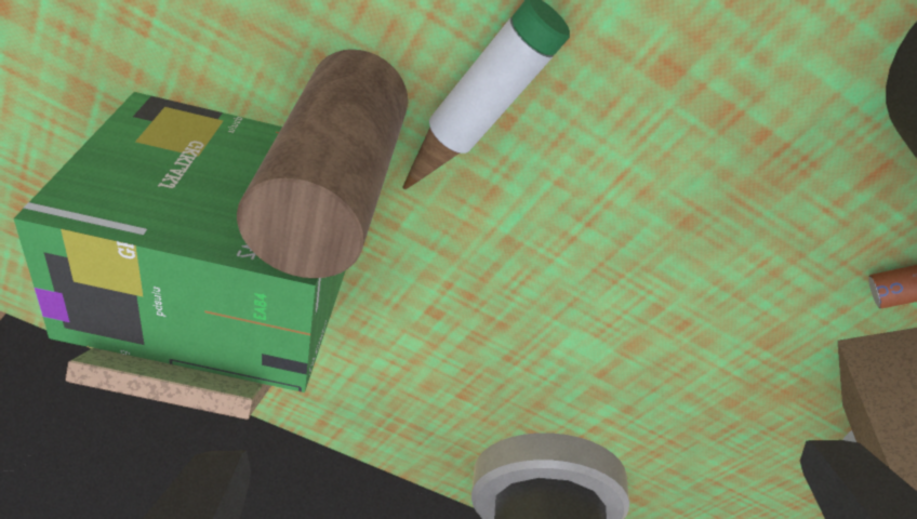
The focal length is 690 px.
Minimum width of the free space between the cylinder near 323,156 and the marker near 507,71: 8 mm
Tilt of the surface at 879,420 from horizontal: 90 degrees
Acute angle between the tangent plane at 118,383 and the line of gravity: 57 degrees
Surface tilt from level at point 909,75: 90 degrees
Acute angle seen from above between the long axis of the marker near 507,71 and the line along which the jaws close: 54 degrees
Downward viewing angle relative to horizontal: 48 degrees
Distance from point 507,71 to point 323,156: 68 mm
